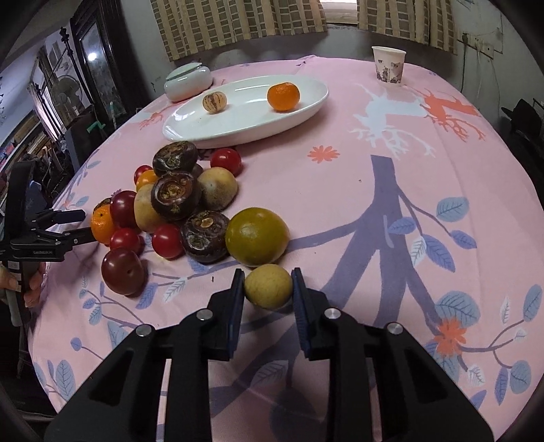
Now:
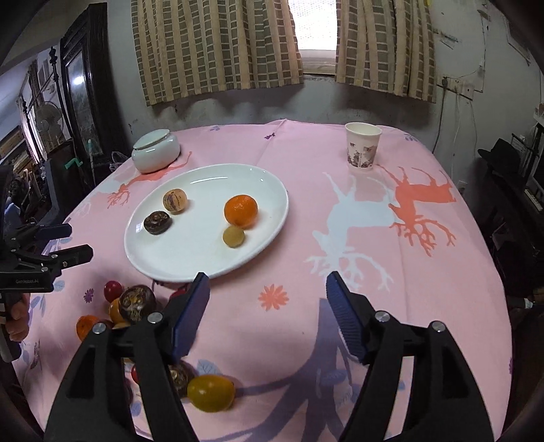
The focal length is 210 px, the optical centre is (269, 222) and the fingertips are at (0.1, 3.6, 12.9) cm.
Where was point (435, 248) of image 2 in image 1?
[468, 138]
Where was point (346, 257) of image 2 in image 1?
[389, 131]
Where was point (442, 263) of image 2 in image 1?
[477, 149]
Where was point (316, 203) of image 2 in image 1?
[352, 99]
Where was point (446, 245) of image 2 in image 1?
[478, 138]
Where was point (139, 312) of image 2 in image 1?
[179, 159]
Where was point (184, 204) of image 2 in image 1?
[224, 104]
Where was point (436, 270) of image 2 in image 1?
[473, 152]
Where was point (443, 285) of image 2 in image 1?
[482, 164]
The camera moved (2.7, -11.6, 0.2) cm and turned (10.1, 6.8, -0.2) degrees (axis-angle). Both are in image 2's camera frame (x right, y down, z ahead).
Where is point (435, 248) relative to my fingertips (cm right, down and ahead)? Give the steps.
Same point in image 1: (468, 138)
Lens distortion: too large to triangulate
Depth ≈ 21.6 cm
Right of the camera ≈ 22.5 cm
Down from the camera ≈ 3.6 cm
From the fingertips = (right, down, depth) − fingertips = (22.5, 3.6, 21.6) − (0.1, 3.6, 12.9) = (22.4, 0.0, 8.7) cm
Would the fingertips close on that exact spot? no
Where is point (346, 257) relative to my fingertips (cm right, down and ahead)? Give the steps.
Same point in image 1: (389, 131)
Lens distortion: too large to triangulate
Depth ≈ 24.3 cm
Right of the camera ≈ 9.6 cm
Down from the camera ≈ 4.3 cm
From the fingertips = (right, down, depth) − fingertips = (9.6, 4.3, 24.3) − (0.1, 3.6, 12.9) = (9.5, 0.7, 11.4) cm
Would the fingertips close on that exact spot? no
